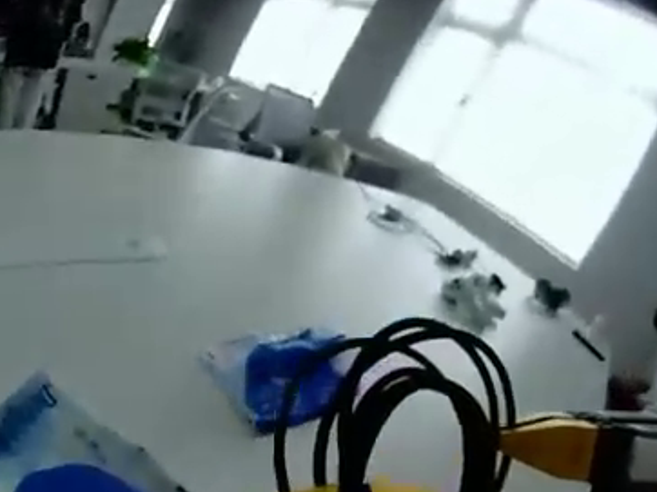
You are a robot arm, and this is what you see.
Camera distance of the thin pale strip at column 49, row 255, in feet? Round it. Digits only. 1
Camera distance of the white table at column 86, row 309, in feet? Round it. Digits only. 1
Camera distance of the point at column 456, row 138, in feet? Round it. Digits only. 8
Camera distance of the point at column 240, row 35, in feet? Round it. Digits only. 14
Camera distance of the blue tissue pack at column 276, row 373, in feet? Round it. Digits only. 1
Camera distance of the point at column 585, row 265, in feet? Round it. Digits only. 6
